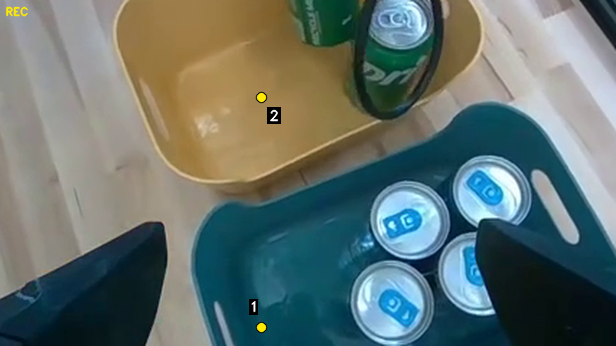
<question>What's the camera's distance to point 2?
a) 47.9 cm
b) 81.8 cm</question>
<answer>a</answer>
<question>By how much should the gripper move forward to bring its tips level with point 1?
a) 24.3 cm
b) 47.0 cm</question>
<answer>a</answer>
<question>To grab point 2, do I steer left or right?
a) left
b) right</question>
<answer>a</answer>
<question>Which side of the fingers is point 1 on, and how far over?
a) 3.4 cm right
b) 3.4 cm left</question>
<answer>b</answer>
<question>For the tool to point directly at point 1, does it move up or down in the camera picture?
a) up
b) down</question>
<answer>b</answer>
